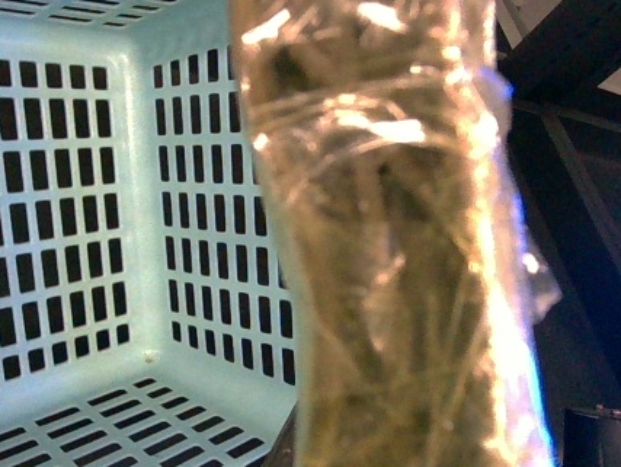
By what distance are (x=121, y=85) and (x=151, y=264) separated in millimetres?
110

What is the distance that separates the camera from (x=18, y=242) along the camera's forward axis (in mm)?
311

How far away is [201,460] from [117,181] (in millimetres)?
173

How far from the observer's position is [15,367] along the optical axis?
31.5 centimetres

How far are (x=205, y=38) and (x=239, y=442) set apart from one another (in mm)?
215

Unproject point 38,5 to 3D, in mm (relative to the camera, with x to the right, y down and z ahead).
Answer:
(-131, -110, 278)

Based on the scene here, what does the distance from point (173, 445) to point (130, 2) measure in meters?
0.23

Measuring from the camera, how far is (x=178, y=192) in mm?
345

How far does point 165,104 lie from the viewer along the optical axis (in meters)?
0.34

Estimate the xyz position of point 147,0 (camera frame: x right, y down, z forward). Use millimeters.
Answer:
(-81, -115, 288)

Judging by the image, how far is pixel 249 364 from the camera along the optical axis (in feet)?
1.08

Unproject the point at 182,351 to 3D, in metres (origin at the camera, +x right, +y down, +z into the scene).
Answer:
(-0.080, 0.074, 0.360)

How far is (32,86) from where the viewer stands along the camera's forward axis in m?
0.31

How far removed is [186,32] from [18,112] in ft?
0.33

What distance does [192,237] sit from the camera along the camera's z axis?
34.4cm

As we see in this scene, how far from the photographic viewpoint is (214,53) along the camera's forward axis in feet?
1.01

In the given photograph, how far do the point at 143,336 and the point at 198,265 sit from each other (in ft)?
0.21

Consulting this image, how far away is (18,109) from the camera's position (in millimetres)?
308
